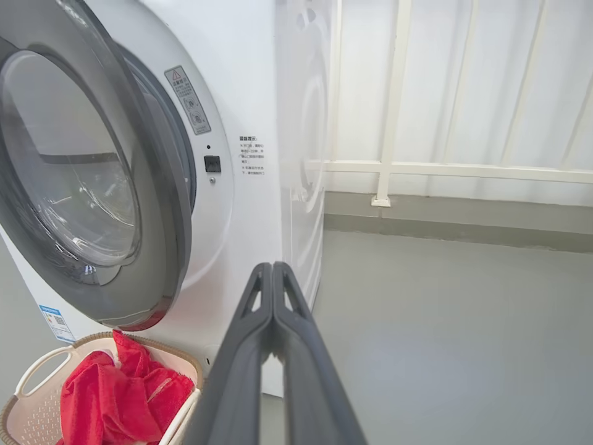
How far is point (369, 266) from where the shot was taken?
36.66 inches

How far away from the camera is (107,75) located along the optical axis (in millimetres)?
226

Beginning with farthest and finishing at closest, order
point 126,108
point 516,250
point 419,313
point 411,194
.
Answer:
point 411,194 → point 516,250 → point 419,313 → point 126,108

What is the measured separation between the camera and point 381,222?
106.9cm

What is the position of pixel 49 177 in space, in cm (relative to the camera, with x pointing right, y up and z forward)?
(-40.0, 7.3, 44.6)

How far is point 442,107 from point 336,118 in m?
0.327

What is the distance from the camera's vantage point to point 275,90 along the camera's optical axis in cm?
31.3

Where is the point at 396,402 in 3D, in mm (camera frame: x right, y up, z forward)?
(175, -317, 551)

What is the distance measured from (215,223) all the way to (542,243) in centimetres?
104.3

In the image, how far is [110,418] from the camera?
38.6cm

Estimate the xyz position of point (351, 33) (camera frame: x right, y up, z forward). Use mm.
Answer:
(168, 577, 934)

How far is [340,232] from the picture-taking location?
1.133 m

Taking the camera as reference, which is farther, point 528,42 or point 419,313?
point 528,42

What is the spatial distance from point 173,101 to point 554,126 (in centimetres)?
113.7

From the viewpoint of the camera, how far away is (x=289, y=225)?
423 millimetres

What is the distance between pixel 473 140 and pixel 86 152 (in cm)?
109.2

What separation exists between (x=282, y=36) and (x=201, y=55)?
88 mm

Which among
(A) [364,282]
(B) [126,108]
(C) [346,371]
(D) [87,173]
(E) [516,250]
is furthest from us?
(E) [516,250]

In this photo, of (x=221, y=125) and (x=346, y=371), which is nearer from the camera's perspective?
(x=221, y=125)

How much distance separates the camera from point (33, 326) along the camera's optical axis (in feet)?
2.310

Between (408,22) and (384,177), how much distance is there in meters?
0.459

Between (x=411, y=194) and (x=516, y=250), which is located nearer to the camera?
(x=516, y=250)

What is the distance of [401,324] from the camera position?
726mm
